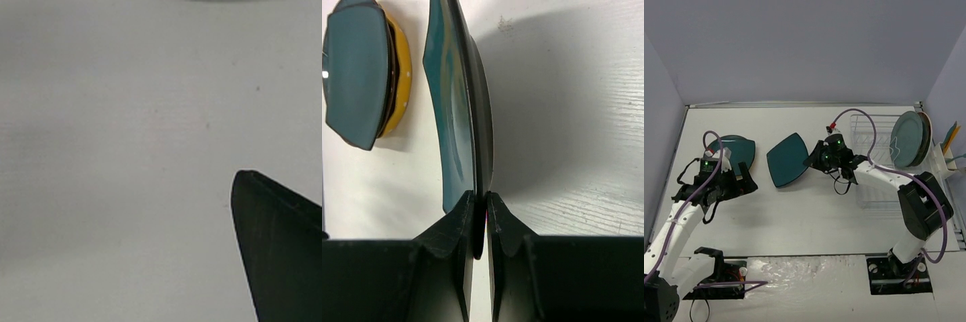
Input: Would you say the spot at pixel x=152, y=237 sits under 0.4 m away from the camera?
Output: yep
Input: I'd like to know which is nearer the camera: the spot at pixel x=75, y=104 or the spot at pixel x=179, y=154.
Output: the spot at pixel x=75, y=104
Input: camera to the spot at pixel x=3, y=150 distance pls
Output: 0.255 m
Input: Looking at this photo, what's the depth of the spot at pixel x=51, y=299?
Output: 0.294 m
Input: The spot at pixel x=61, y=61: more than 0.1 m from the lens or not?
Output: yep
